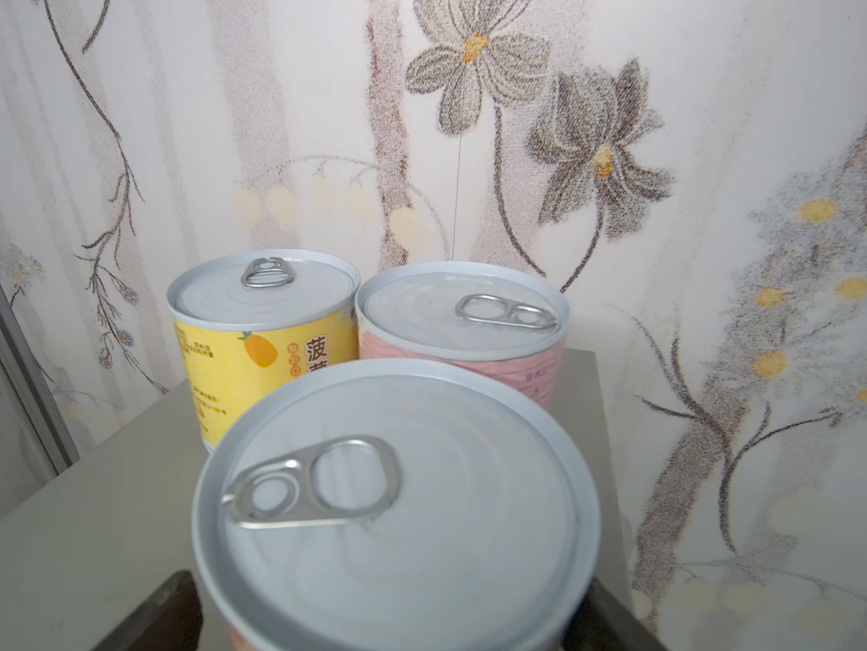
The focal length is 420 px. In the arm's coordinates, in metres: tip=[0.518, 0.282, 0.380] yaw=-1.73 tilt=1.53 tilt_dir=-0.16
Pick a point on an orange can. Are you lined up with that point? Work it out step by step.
Orange can: at (390, 513)
Going straight down, the gripper lands at: (372, 594)
Offset right in the picture: about 0.005 m
Offset up in the picture: about -0.004 m
Picture right, in the arm's axes = (cos(yaw), sin(yaw)) = (cos(-1.73), sin(-1.73)) = (-0.159, -0.987)
Picture up, in the arm's axes = (-sin(yaw), cos(yaw)) = (0.987, -0.159)
Move = offset right * picture right + offset up * picture up = 0.005 * (-0.159, -0.987) + (-0.004) * (0.987, -0.159) = (-0.005, -0.004) m
Goal = tip + move = (0.518, 0.282) + (-0.005, -0.004) = (0.513, 0.278) m
Length of the move = sqrt((-0.005)^2 + (-0.004)^2) = 0.006 m
Lined up (within 0.02 m)? 0.006 < 0.02, so yes
